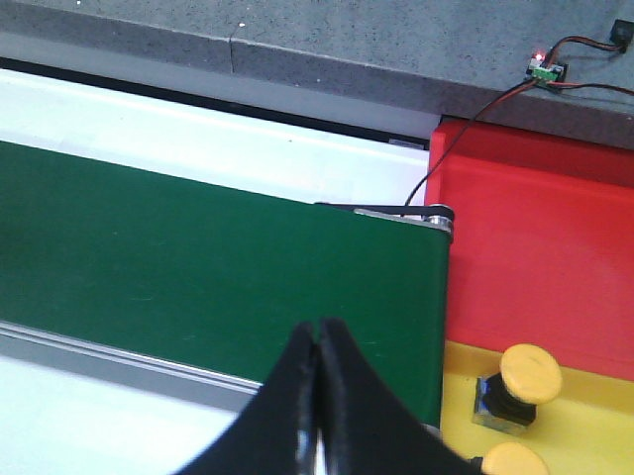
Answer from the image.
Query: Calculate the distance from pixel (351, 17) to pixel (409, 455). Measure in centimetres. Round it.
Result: approx. 52 centimetres
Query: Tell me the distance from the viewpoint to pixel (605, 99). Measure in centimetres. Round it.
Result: approx. 45 centimetres
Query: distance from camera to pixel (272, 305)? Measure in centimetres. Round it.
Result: approx. 33 centimetres
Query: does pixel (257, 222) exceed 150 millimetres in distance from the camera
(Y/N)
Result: Y
